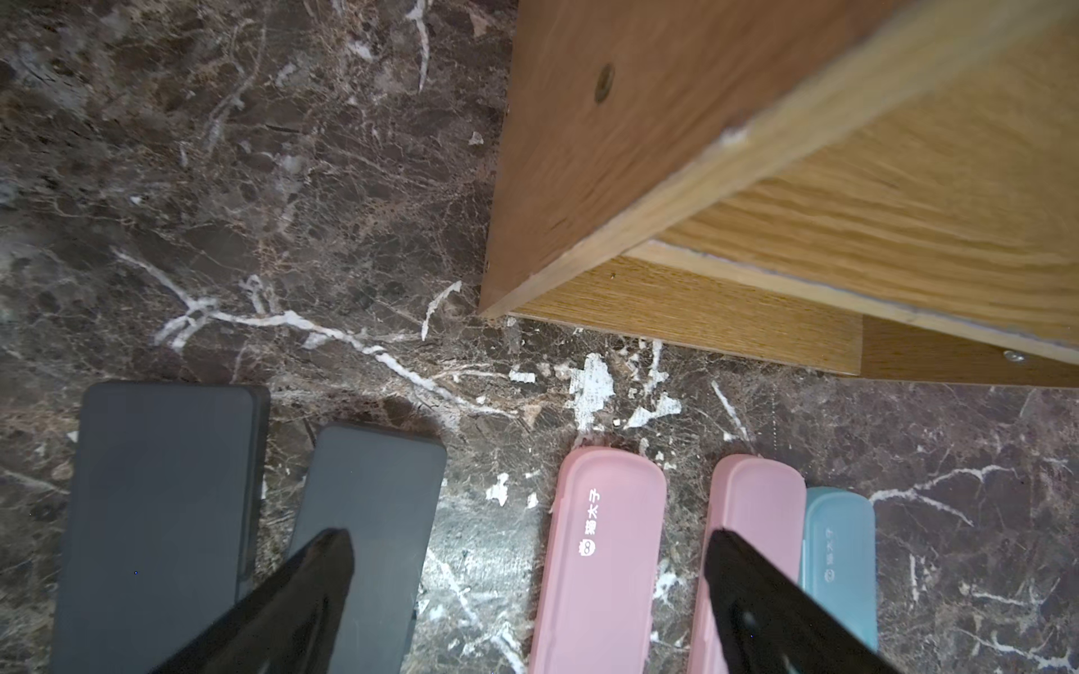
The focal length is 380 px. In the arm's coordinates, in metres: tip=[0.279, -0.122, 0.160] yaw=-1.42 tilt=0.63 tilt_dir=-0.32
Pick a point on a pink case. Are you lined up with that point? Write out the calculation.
Pink case: at (593, 619)
Spot straight below the gripper: (452, 443)
Gap right in the picture ≈ 0.086 m
Gap up in the picture ≈ -0.103 m
Picture right, in the arm's axes = (cos(yaw), sin(yaw)) = (cos(-1.42), sin(-1.42)) = (0.150, -0.989)
Picture up, in the arm's axes = (-sin(yaw), cos(yaw)) = (0.989, 0.150)
Move = gap right × picture right + gap up × picture up = 0.086 × (0.150, -0.989) + (-0.103) × (0.989, 0.150) = (-0.089, -0.101) m
Goal = tip + move = (0.279, -0.122) + (-0.089, -0.101) = (0.190, -0.223) m
Length of the move = √((-0.089)² + (-0.101)²) = 0.135 m
Lined up (within 0.02 m)? 0.135 ≥ 0.02, so no
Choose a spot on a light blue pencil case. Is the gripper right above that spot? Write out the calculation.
Light blue pencil case: at (837, 577)
Spot straight below the gripper: (452, 443)
Gap right in the picture ≈ 0.291 m
Gap up in the picture ≈ -0.107 m
Picture right, in the arm's axes = (cos(yaw), sin(yaw)) = (cos(-1.42), sin(-1.42)) = (0.150, -0.989)
Picture up, in the arm's axes = (-sin(yaw), cos(yaw)) = (0.989, 0.150)
Move = gap right × picture right + gap up × picture up = 0.291 × (0.150, -0.989) + (-0.107) × (0.989, 0.150) = (-0.062, -0.304) m
Goal = tip + move = (0.279, -0.122) + (-0.062, -0.304) = (0.217, -0.426) m
Length of the move = √((-0.062)² + (-0.304)²) = 0.310 m
Lined up (within 0.02 m)? 0.310 ≥ 0.02, so no
